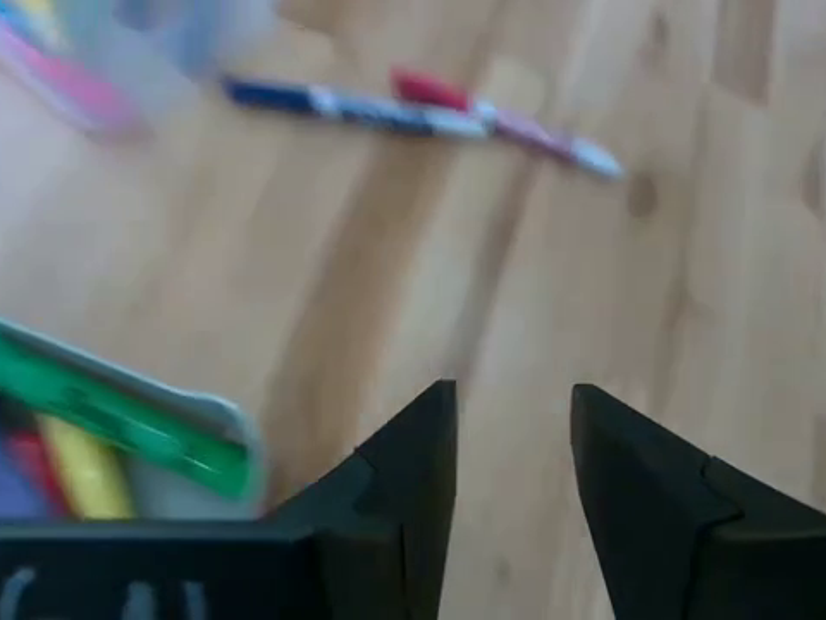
[request] Horizontal and vertical move so the jaws point at the marker at pixel column 422, row 88?
(A) 3.9 cm to the left, 6.8 cm up
(B) 3.9 cm to the right, 6.8 cm up
(C) 3.9 cm to the left, 6.8 cm down
(D) 3.9 cm to the right, 6.8 cm down
[reply] (A)
[request] Report the distance the marker at pixel column 422, row 88 lies ahead of the fingertips along the gripper's heading.
(A) 23.4 cm
(B) 45.9 cm
[reply] (A)
